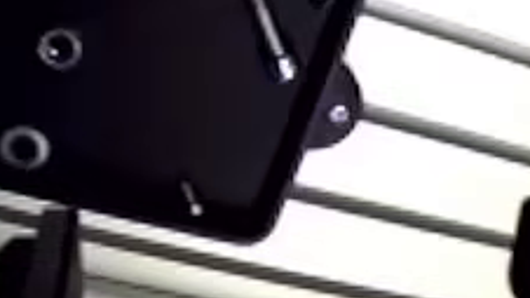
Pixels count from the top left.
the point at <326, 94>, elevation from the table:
1.6cm.
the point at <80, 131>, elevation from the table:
0.0cm.
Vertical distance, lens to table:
38.1cm.
